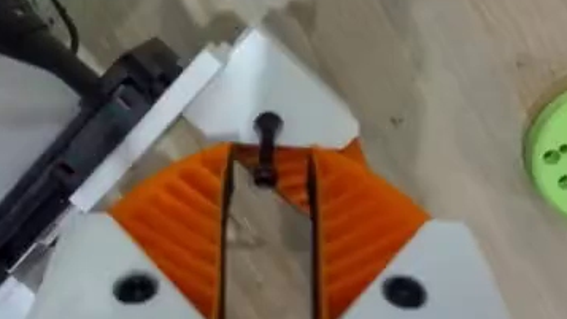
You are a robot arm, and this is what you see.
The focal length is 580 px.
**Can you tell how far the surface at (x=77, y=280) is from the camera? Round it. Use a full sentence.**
The surface at (x=77, y=280) lies at roughly 12 centimetres from the camera.

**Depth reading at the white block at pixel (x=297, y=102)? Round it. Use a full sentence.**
Seen from the camera, the white block at pixel (x=297, y=102) lies at a depth of 20 centimetres.

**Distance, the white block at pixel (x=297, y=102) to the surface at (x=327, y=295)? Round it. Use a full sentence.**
The surface at (x=327, y=295) lies at a distance from the white block at pixel (x=297, y=102) of about 9 centimetres.

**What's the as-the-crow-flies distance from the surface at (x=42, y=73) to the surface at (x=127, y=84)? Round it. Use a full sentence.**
The 3D distance between the surface at (x=42, y=73) and the surface at (x=127, y=84) comes to 3 centimetres.

